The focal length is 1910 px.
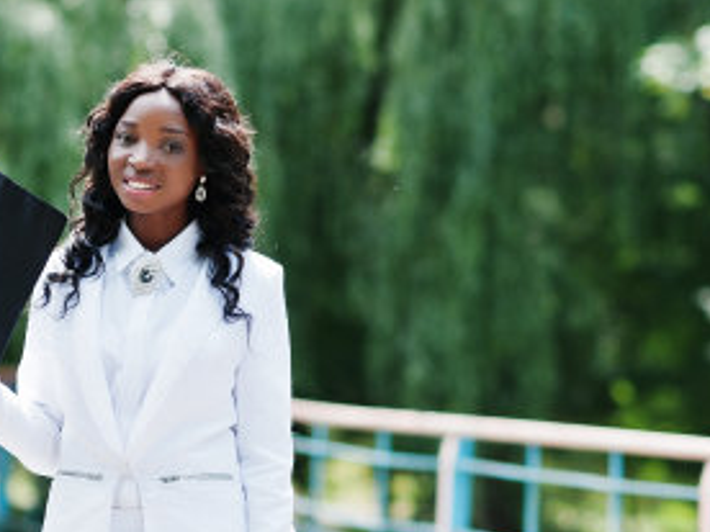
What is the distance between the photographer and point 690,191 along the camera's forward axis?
41.8 feet

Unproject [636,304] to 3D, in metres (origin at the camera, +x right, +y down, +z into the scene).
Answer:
(1.92, 0.26, 13.08)

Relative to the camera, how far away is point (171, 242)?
3008 millimetres

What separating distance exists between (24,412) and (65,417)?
0.22 ft

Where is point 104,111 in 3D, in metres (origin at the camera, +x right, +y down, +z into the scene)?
(-0.41, -0.25, 3.08)

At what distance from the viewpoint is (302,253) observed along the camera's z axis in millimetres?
11738

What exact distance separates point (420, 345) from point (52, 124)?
247 centimetres

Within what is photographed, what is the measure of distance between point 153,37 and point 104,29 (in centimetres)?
28

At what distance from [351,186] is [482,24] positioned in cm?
157

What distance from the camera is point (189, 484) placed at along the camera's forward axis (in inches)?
115

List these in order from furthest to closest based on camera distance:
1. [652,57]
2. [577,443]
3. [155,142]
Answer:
[652,57]
[577,443]
[155,142]

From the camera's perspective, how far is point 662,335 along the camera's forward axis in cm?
1353

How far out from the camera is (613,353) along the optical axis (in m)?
12.6

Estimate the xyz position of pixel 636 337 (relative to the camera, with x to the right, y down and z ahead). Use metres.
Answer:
(1.97, 0.50, 13.39)

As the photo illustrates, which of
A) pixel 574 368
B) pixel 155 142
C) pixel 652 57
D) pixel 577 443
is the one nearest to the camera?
pixel 155 142

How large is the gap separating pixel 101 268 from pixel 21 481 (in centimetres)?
1014

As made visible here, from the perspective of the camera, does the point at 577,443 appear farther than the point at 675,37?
No

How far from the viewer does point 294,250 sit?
11.7m

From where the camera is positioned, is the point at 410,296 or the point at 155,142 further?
the point at 410,296

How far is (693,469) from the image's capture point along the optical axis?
16.3 metres

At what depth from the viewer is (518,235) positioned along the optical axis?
11028mm

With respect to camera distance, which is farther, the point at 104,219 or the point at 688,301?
the point at 688,301

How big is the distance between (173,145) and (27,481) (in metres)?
10.0
